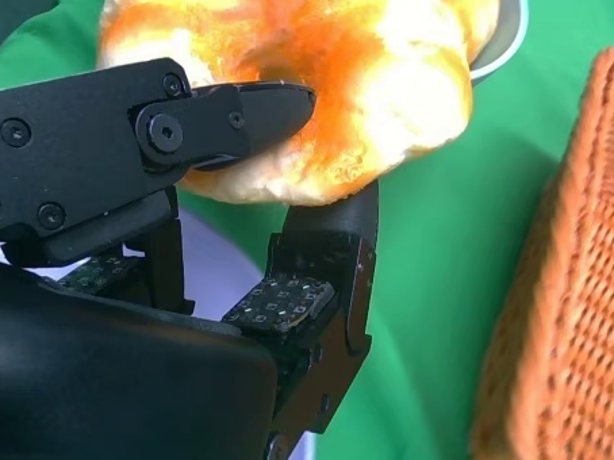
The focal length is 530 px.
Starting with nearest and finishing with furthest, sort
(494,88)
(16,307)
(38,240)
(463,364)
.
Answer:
1. (16,307)
2. (38,240)
3. (463,364)
4. (494,88)

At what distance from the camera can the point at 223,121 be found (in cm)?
12.0

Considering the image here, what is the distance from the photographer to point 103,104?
10.0 cm

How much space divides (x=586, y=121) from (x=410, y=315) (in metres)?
0.135

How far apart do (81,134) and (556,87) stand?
438 millimetres

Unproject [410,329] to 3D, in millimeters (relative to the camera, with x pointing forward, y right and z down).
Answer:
(273, 53, 51)

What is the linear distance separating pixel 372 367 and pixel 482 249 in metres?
0.117

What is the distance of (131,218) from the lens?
4.26 inches

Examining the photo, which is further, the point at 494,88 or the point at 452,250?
the point at 494,88

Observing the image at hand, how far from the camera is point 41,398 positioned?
6.6 cm

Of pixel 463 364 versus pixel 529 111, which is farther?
pixel 529 111

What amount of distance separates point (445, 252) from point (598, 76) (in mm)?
130

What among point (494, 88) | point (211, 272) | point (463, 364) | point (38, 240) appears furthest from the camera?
point (494, 88)

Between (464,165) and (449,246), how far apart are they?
0.069 m

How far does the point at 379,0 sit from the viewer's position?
0.137 metres

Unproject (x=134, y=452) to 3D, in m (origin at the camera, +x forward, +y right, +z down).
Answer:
(0.078, -0.026, 0.034)

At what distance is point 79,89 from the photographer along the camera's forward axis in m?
0.097

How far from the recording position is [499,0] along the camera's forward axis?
0.289 m

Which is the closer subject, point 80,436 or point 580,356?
point 80,436

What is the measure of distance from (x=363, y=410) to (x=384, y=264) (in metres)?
0.083

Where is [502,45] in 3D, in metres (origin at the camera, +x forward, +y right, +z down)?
(0.269, 0.098, -0.093)

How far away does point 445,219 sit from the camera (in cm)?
32.2

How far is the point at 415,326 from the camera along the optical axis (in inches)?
10.85
